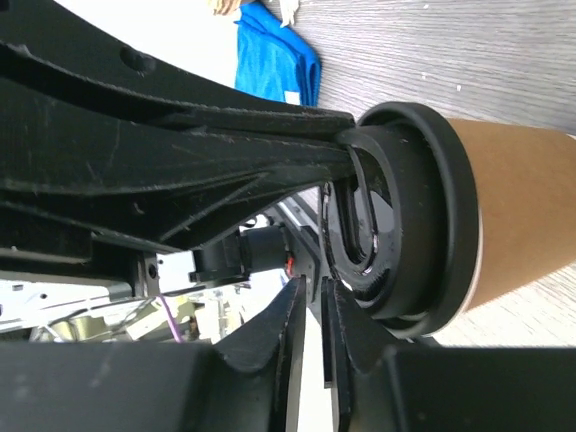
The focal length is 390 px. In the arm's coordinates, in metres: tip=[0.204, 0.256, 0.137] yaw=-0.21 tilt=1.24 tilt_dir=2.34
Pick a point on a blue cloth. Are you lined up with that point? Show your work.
Blue cloth: at (278, 64)
Spot straight below the gripper: (544, 247)
Offset right in the image ≈ -0.359 m
Offset up in the image ≈ 0.118 m
Image right, in the arm's axes = (cos(yaw), sin(yaw)) = (cos(-0.21), sin(-0.21)) = (0.978, -0.208)
Image up, in the arm's axes = (-sin(yaw), cos(yaw)) = (0.208, 0.978)
Move = offset right × image right + offset up × image up = -0.359 × (0.978, -0.208) + 0.118 × (0.208, 0.978) = (-0.327, 0.190) m
New position = tip + move = (0.204, 0.256) + (-0.327, 0.190) = (-0.123, 0.446) m
Length of the move = √((-0.327)² + 0.190²) = 0.378 m
Lined up (within 0.02 m)? 0.378 ≥ 0.02, so no
